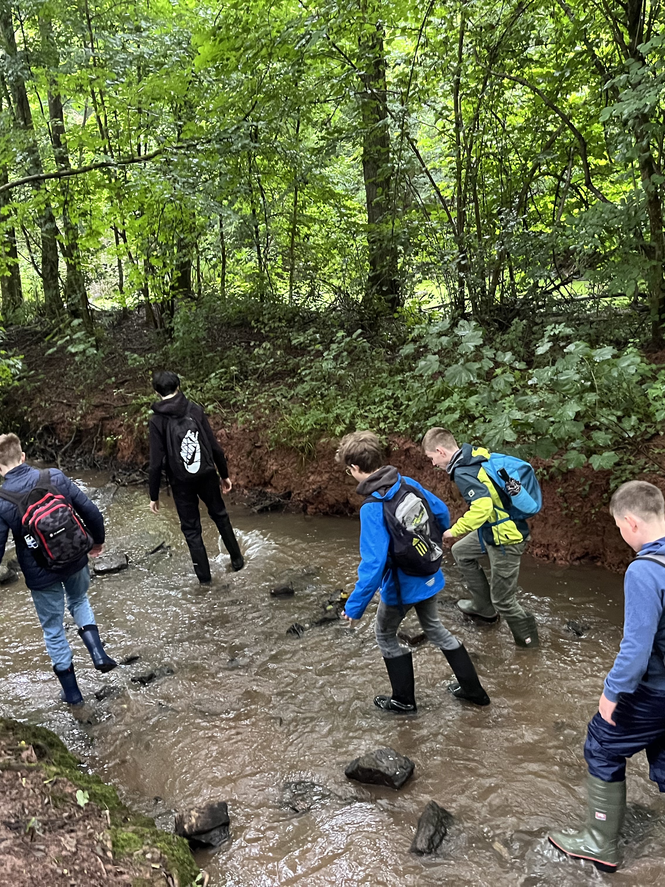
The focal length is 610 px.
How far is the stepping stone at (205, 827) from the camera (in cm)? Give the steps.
Edges: (175, 824), (229, 824)
True size ≈ 31.8 cm
Size in the image = 229 - 175 = 54 px
Depth = focal length × true size / size in the image = 610 × 31.8 / 54 = 359.2 cm
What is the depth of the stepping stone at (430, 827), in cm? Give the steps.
Edges: (442, 807), (417, 853)
True size ≈ 29.4 cm
Size in the image = √((442 - 417)² + (853 - 807)²) = 52 px
Depth = focal length × true size / size in the image = 610 × 29.4 / 52 = 344.9 cm
